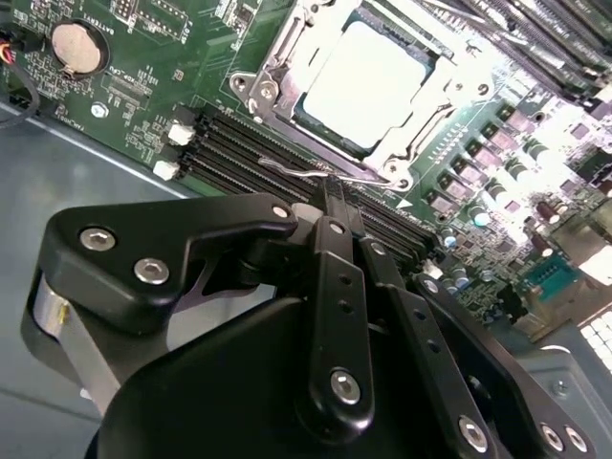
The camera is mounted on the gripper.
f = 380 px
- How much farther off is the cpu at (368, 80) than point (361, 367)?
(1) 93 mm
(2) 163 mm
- (1)
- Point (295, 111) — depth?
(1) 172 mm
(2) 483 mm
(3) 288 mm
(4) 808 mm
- (1)
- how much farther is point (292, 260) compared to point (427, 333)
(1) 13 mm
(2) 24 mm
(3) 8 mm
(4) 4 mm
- (2)
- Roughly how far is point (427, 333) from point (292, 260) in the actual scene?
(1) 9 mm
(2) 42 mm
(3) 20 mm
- (2)
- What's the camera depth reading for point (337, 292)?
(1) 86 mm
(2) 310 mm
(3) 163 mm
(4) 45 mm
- (1)
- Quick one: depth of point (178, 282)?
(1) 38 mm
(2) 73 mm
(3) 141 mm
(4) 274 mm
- (2)
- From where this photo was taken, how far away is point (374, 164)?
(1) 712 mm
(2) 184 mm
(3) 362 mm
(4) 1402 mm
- (2)
